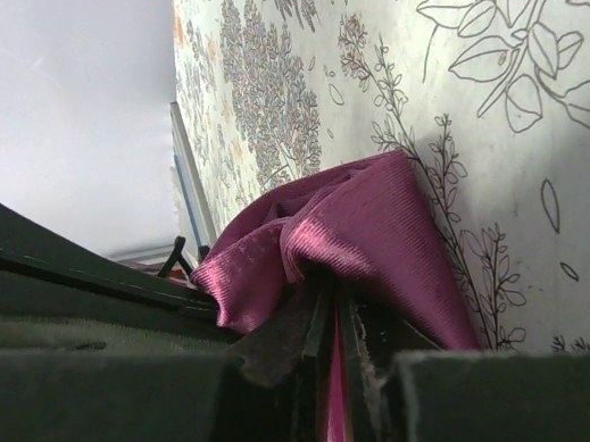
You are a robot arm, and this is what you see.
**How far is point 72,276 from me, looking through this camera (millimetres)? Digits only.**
123

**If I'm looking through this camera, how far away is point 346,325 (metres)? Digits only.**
0.09

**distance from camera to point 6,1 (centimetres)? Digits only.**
47

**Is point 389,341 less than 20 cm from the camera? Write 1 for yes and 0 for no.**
1

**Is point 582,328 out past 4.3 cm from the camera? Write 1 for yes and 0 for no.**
1

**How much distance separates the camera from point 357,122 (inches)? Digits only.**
6

